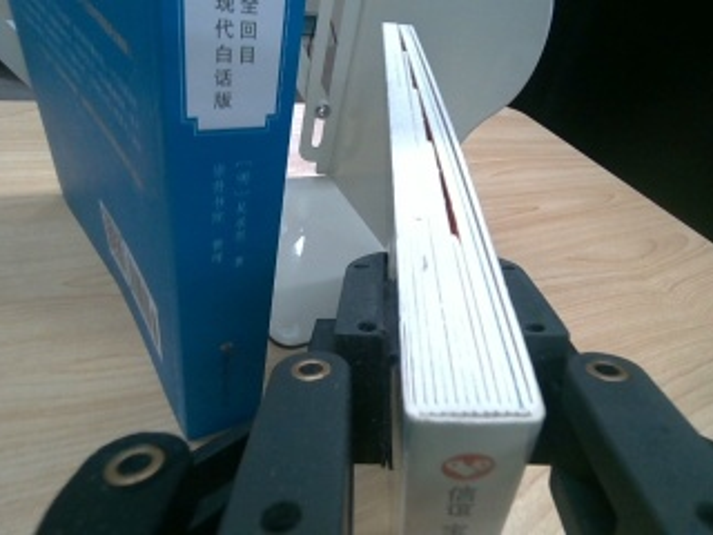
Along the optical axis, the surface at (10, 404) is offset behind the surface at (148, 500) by 5 inches.
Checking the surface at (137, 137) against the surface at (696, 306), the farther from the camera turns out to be the surface at (696, 306).
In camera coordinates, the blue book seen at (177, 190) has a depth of 4 inches.
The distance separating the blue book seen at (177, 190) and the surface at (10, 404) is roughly 5 inches.
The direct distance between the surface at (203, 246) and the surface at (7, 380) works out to 5 inches.
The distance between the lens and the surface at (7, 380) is 7 inches.
